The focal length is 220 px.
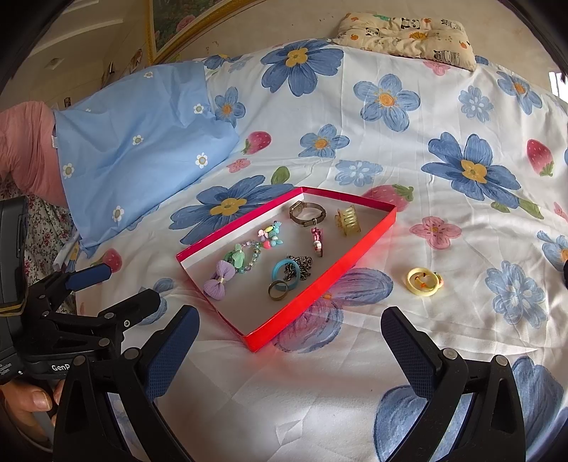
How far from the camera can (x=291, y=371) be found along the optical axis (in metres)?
0.149

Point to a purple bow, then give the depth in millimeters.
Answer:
[219, 279], 260 millimeters

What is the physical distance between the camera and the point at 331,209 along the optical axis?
1.246 ft

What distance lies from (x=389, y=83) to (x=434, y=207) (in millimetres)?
375

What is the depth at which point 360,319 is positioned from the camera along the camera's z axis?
18.3 centimetres

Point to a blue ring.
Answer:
(282, 269)

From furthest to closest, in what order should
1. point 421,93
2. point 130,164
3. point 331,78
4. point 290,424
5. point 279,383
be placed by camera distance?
point 130,164, point 331,78, point 421,93, point 279,383, point 290,424

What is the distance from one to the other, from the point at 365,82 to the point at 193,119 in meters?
0.641

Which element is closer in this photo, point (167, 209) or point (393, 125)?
point (393, 125)

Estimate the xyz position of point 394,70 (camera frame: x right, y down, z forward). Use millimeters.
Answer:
(282, -454, 390)

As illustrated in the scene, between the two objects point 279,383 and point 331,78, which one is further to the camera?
point 331,78

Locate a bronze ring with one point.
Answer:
(279,290)

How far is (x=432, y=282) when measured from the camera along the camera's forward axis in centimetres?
19.2

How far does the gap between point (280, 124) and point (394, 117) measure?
34.7cm

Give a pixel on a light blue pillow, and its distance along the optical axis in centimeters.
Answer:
(141, 149), 57.6 centimeters

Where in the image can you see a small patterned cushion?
[408,34]

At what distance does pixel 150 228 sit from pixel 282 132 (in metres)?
0.477

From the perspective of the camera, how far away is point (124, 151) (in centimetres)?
55.9

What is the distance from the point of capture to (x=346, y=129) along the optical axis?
53.1cm

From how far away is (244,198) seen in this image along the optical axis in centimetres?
48.3

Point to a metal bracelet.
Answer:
(306, 213)

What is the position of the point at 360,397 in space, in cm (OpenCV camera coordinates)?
(4.9, 10.5, 11.5)

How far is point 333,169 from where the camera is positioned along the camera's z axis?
1.614 ft
